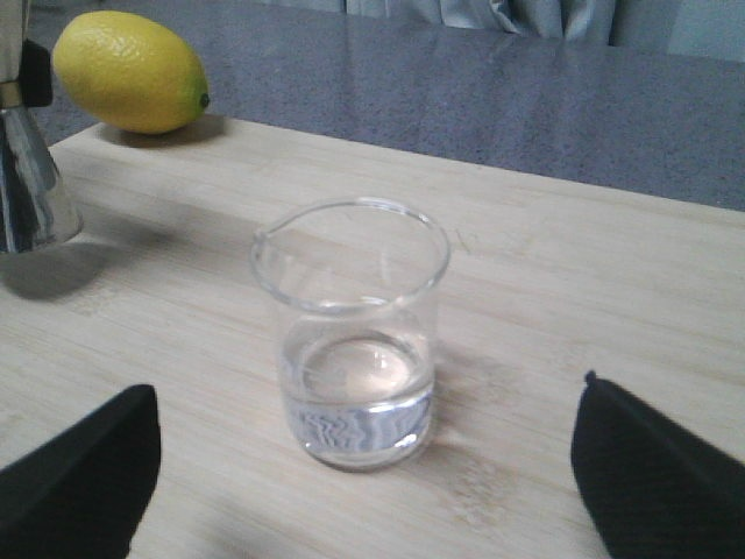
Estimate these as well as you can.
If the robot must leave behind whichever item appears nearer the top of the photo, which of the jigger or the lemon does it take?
the jigger
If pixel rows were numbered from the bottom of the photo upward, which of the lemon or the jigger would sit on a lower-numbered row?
the jigger
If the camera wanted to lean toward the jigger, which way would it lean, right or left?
left
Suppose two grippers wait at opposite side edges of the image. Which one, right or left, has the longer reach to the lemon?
right
